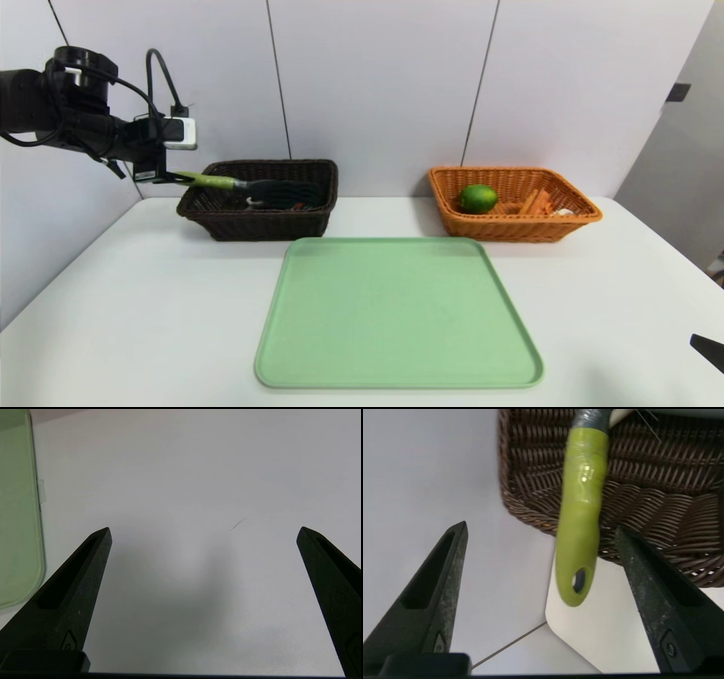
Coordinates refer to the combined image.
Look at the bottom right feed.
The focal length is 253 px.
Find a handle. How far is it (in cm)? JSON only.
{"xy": [581, 515], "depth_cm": 17.7}
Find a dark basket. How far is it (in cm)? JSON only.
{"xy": [665, 496], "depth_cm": 21.4}
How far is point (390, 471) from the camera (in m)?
0.195
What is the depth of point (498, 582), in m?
0.318
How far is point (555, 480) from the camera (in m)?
0.252
